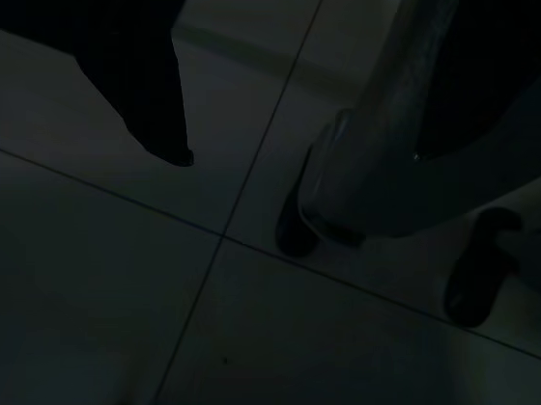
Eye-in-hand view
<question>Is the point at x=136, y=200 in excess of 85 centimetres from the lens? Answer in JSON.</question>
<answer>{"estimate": false}</answer>
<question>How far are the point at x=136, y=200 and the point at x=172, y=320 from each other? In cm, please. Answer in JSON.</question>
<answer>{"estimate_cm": 18.2}</answer>
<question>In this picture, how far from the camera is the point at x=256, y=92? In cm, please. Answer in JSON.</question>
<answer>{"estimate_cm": 58.6}</answer>
